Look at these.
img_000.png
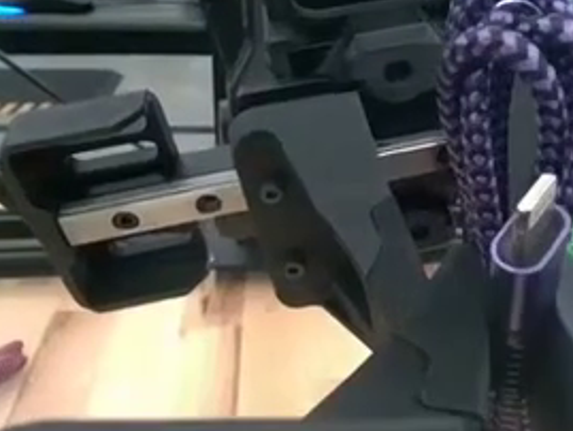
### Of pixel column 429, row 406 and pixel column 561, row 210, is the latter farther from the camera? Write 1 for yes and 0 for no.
1

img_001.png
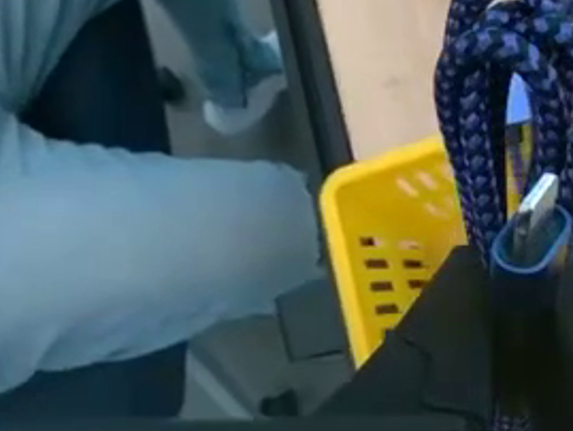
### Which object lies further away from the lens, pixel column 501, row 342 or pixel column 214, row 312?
Pixel column 214, row 312

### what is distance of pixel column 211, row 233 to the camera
26.3 inches

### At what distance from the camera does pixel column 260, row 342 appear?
46.7 inches

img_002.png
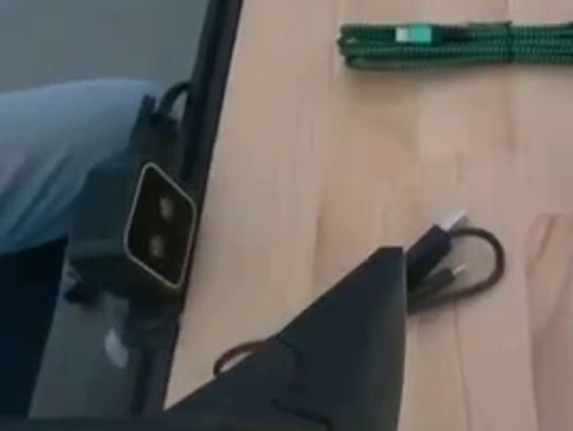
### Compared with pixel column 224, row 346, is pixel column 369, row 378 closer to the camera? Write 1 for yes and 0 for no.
1

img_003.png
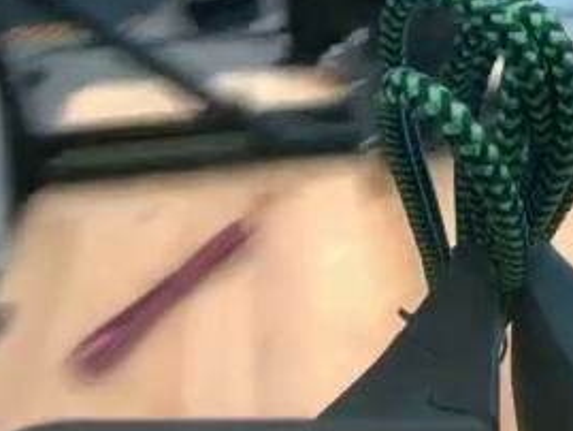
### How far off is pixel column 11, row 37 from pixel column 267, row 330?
12.5 inches

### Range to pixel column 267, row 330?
20.6 inches

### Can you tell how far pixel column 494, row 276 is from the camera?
3.5 inches

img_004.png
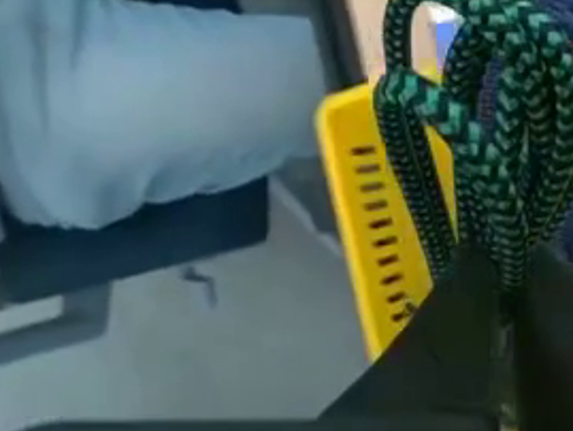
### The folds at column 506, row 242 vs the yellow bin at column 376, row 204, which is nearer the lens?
The folds

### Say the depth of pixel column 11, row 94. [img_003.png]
24.9 inches

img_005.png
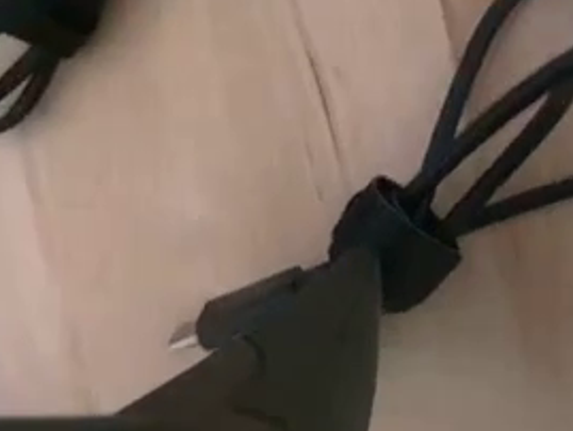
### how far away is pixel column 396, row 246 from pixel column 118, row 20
3.1 inches

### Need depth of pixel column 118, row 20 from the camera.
5.9 inches

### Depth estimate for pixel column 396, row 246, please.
4.6 inches

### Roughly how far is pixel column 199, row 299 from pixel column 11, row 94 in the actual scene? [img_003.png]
9.6 inches

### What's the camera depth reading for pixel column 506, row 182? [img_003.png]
3.6 inches

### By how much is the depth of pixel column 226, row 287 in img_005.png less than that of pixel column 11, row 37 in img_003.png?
18.1 inches

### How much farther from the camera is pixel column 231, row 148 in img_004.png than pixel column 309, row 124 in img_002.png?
15.0 inches

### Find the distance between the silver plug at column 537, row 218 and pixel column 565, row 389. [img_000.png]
0.8 inches

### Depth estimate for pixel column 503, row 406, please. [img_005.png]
4.8 inches

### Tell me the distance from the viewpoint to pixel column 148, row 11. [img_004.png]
29.3 inches

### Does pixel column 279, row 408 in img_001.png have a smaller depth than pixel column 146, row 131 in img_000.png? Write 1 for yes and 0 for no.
0

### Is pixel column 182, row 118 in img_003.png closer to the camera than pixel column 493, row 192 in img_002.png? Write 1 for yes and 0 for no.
0

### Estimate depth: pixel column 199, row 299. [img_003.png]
21.9 inches

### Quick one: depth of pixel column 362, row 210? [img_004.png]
10.1 inches

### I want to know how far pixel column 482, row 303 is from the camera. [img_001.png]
3.2 inches

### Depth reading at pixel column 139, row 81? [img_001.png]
31.5 inches

